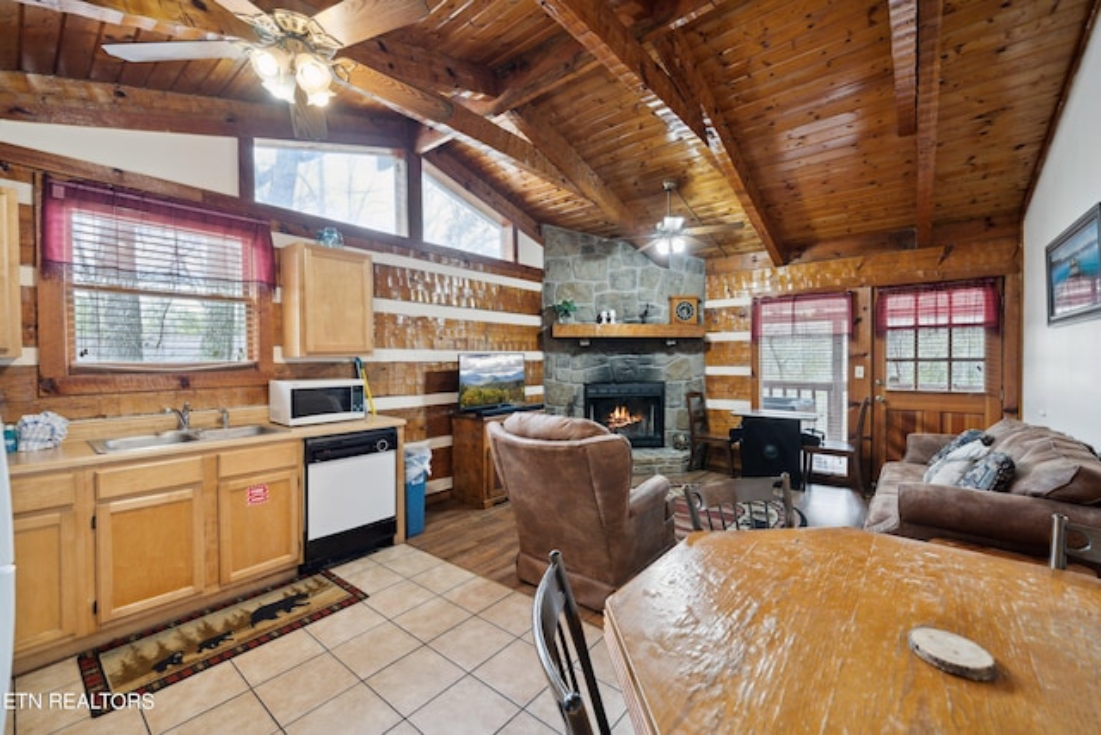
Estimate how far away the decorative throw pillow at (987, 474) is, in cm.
227.7
